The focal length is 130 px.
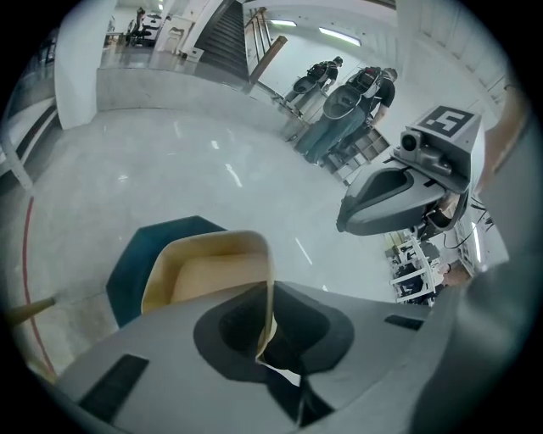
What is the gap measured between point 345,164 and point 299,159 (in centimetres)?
134.3

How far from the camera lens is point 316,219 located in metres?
1.045

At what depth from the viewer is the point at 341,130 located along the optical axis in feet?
4.208

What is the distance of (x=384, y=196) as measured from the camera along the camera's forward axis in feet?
0.326

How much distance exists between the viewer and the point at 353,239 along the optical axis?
1.364 meters

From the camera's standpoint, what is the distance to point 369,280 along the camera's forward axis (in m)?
1.134

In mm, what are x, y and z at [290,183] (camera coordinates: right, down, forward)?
(174, -288, 1091)

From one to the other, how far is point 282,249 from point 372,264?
5.231 ft

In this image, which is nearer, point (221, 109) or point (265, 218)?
point (265, 218)

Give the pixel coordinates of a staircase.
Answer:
[221, 35]

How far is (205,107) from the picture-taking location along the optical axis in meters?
0.831

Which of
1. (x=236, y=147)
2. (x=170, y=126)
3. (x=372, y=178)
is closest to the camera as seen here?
(x=372, y=178)

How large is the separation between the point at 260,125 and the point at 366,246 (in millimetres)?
2133

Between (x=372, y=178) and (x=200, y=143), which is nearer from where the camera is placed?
(x=372, y=178)

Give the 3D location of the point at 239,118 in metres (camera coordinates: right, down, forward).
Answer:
(-0.321, -1.019, 1.116)

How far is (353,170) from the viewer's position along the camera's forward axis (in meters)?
2.193

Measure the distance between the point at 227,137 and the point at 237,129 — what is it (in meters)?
0.262

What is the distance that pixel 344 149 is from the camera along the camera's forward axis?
1.854 meters
